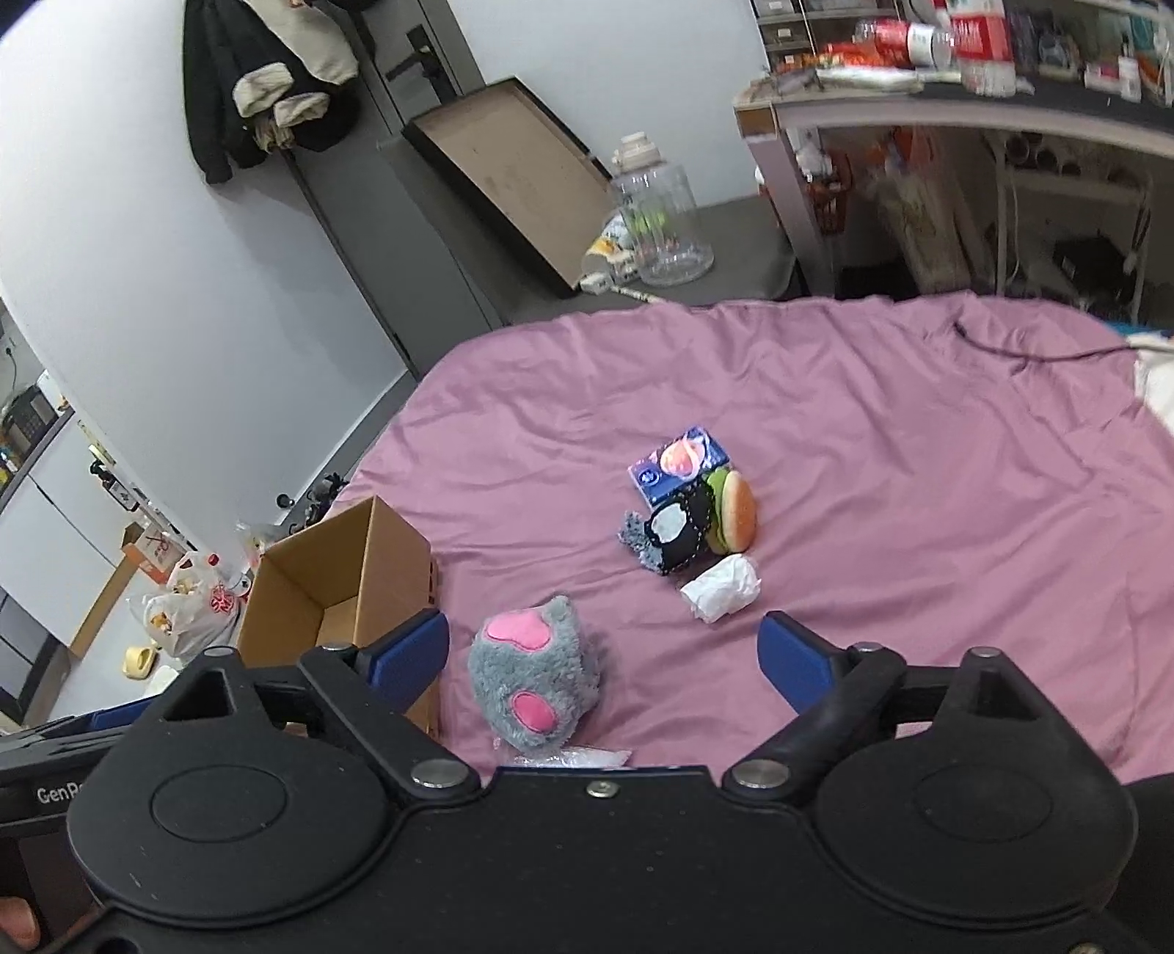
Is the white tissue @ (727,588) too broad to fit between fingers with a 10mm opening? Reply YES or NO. YES
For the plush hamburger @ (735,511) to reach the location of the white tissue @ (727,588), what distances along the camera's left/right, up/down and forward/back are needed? Left 15mm, then down 43mm, then back 44mm
